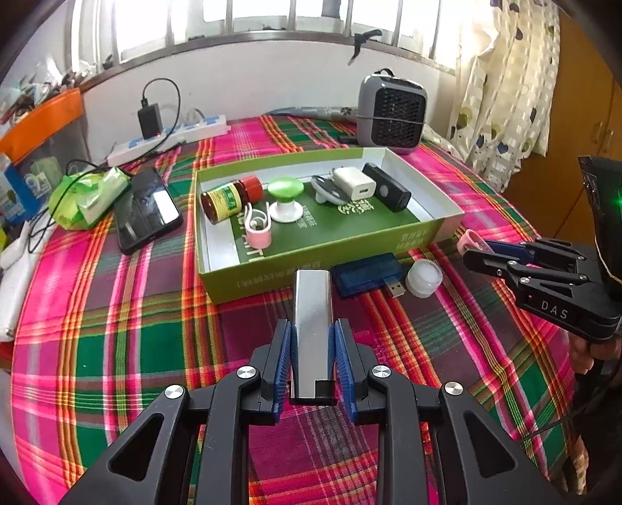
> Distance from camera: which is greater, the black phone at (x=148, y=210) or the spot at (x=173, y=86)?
Between the spot at (x=173, y=86) and the black phone at (x=148, y=210), the one that lies farther from the camera is the spot at (x=173, y=86).
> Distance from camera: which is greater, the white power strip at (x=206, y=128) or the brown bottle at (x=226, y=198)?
Between the brown bottle at (x=226, y=198) and the white power strip at (x=206, y=128), the one that lies farther from the camera is the white power strip.
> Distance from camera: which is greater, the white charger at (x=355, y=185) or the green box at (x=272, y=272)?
Between the green box at (x=272, y=272) and the white charger at (x=355, y=185), the one that lies farther from the camera is the white charger.
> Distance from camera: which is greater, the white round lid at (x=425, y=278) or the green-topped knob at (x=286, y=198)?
Between the green-topped knob at (x=286, y=198) and the white round lid at (x=425, y=278), the one that lies farther from the camera is the green-topped knob.
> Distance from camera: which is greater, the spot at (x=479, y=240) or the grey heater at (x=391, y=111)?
Between the grey heater at (x=391, y=111) and the spot at (x=479, y=240), the one that lies farther from the camera is the grey heater at (x=391, y=111).
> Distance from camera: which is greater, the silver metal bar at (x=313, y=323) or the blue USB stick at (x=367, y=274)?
Between the blue USB stick at (x=367, y=274) and the silver metal bar at (x=313, y=323), the one that lies farther from the camera is the blue USB stick.
